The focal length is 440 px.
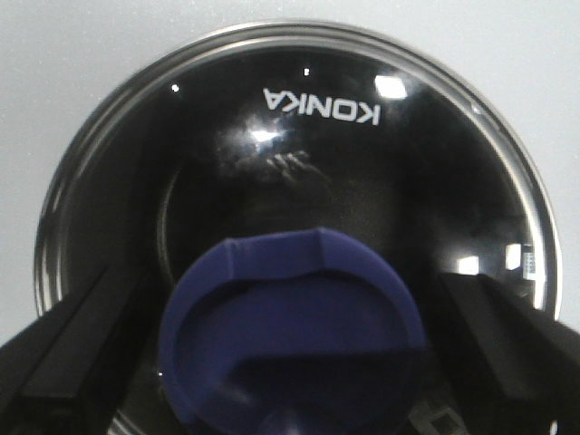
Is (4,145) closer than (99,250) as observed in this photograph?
No

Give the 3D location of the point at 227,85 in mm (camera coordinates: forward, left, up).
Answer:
(154, 22, 39)

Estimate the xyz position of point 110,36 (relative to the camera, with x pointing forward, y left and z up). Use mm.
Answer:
(242, 98, 87)

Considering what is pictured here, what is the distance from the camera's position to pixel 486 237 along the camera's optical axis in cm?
15.1

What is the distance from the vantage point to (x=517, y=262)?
5.78 inches

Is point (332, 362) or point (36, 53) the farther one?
point (36, 53)

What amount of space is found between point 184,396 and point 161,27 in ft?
0.677

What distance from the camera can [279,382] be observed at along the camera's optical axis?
0.087 metres

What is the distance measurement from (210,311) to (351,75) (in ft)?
0.320

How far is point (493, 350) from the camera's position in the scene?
3.18 inches

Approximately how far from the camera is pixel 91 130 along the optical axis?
0.522ft

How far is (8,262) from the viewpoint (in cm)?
25.1

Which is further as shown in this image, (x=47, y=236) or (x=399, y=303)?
(x=47, y=236)

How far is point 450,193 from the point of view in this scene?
0.509ft

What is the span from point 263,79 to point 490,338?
0.107 metres

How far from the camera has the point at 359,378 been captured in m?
0.087

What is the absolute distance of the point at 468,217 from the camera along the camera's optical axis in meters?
0.153

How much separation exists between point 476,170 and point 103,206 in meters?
0.133

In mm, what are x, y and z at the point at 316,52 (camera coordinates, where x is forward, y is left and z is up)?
(150, -9, 49)

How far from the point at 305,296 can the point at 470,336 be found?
0.032 metres

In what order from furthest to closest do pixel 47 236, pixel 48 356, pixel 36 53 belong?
1. pixel 36 53
2. pixel 47 236
3. pixel 48 356

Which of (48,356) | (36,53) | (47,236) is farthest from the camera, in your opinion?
(36,53)

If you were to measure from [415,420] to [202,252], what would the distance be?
0.097 m
